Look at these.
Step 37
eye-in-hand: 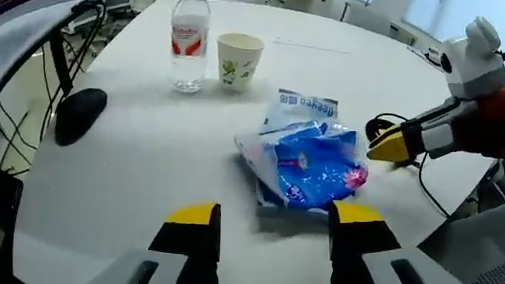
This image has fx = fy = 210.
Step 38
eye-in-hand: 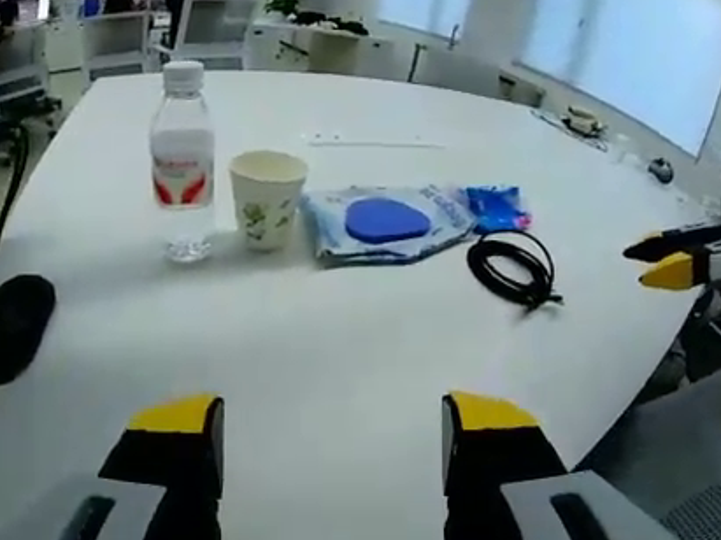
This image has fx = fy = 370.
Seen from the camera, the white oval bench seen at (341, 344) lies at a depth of 28.1 centimeters.
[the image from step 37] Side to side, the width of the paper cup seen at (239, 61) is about 6.1 centimeters.
